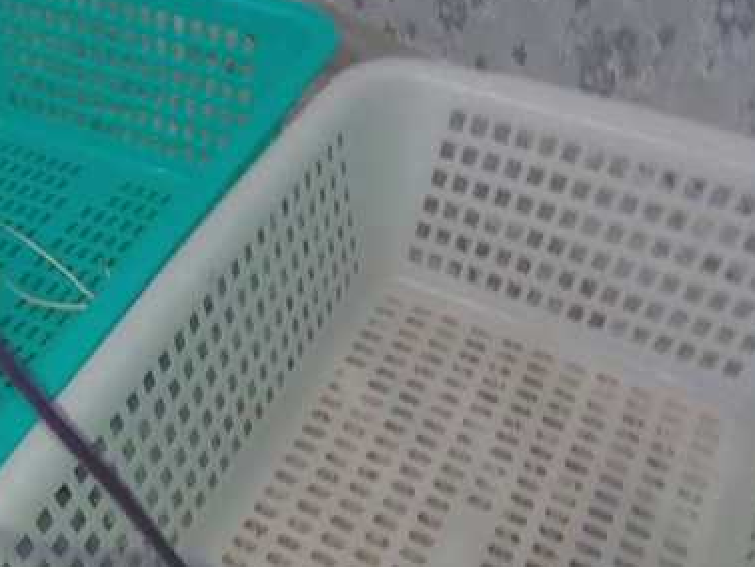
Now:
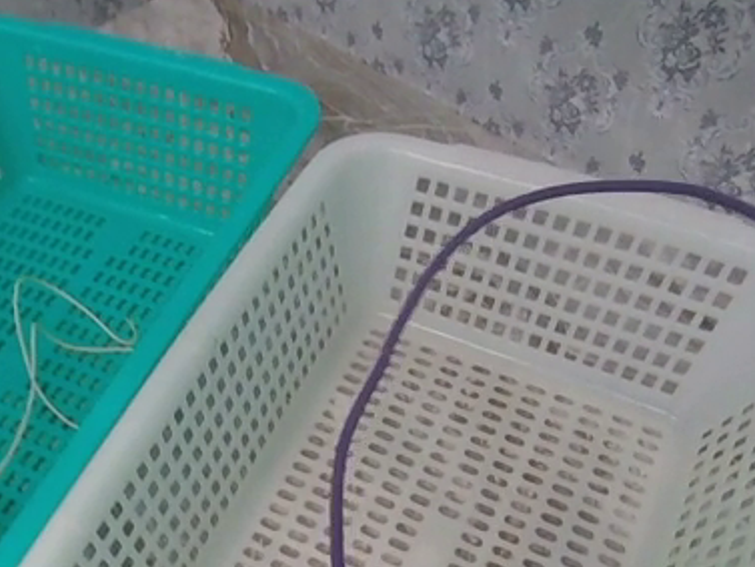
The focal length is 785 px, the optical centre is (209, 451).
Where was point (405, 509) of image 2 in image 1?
[427, 497]
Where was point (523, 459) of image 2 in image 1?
[564, 445]
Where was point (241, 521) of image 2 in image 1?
[231, 505]
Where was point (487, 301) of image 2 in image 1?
[523, 264]
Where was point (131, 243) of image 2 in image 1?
[111, 194]
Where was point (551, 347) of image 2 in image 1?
[595, 319]
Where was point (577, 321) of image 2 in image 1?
[628, 288]
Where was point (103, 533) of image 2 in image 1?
[63, 500]
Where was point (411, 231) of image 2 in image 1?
[439, 178]
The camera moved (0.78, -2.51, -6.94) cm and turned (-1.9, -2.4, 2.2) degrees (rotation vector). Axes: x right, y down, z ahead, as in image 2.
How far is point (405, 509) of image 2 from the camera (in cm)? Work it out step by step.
Match in image 1: (427, 497)
Lens distortion: small
With the camera's turn undone = (427, 497) rotated by (1.9, 2.4, -2.2) degrees = (464, 462)
Shift in x = 464 − 405 = 59 px
Pixels from centre = 464 − 209 = 255 px
Depth = (focal length × move right − pixels from centre × move ahead) ÷ shift = (785 × 0.78 − 255 × (-6.94)) ÷ 59 = (612.3 − (-1769.7)) ÷ 59 = 2382 ÷ 59 = 40.4 cm
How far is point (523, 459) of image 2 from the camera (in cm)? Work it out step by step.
Match in image 1: (564, 445)
Lens distortion: small
With the camera's turn undone = (564, 445) rotated by (1.9, 2.4, -2.2) degrees = (604, 404)
Shift in x = 604 − 523 = 81 px
Pixels from centre = 604 − 209 = 395 px
Depth = (focal length × move right − pixels from centre × move ahead) ÷ shift = (785 × 0.78 − 395 × (-6.94)) ÷ 81 = (612.3 − (-2741.3)) ÷ 81 = 3353.6 ÷ 81 = 41.4 cm
